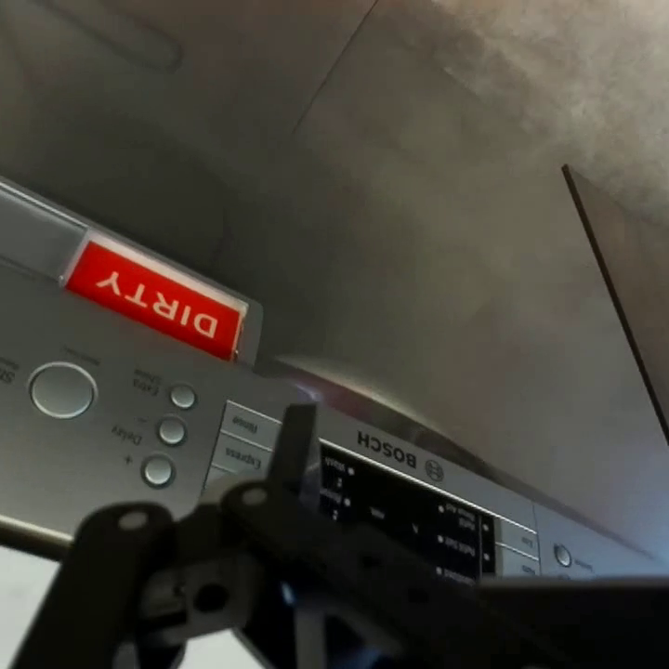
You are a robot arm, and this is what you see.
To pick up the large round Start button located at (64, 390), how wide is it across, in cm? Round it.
Probably around 2 cm.
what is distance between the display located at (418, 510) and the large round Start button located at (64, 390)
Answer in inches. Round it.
About 6 in.
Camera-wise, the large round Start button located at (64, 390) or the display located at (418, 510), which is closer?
The large round Start button is nearer the lens.
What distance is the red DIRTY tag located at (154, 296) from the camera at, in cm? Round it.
It's about 31 cm away.
